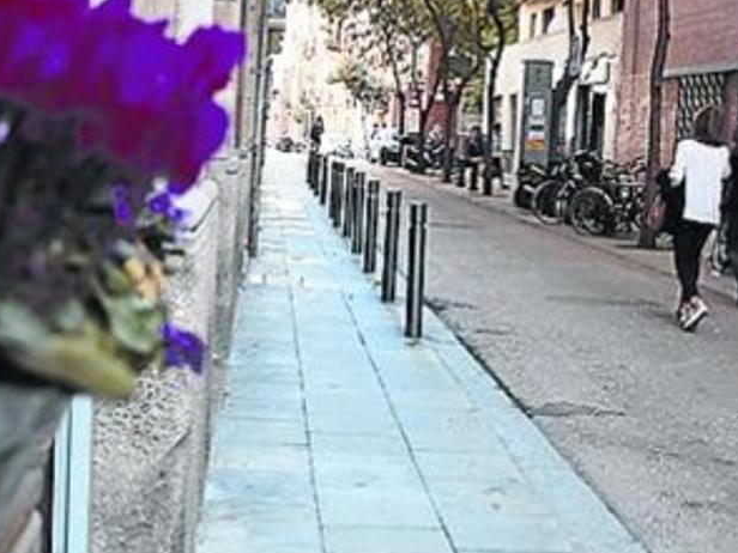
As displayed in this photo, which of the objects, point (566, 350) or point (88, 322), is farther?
point (566, 350)

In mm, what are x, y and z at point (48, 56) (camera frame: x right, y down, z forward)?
(-259, -178, 1208)

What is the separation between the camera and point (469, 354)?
34.5 feet

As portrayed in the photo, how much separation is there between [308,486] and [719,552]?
66.7 inches

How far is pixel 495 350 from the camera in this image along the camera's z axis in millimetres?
11036

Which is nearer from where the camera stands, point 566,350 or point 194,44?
point 194,44

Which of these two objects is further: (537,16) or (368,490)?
(537,16)

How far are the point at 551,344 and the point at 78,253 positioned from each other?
33.8 feet

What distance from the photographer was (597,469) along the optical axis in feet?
23.8

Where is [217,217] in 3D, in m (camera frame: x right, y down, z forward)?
(-0.53, -0.21, 5.22)

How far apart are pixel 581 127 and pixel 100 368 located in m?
41.1

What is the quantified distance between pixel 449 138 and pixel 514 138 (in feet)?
12.8

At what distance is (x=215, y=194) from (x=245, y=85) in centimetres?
508

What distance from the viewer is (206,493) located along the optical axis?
6.05 m

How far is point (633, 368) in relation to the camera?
34.4 feet

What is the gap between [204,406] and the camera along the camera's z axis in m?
5.07

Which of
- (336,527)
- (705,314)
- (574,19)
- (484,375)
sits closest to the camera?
(336,527)

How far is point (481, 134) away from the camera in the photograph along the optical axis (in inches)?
1761

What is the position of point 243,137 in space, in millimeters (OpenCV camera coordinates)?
(-880, -981, 10495)

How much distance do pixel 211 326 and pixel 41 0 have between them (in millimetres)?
3774

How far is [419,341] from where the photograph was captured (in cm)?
1073

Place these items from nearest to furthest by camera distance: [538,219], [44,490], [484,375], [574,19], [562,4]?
[44,490], [484,375], [538,219], [574,19], [562,4]

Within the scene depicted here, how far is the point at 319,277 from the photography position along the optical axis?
1514cm
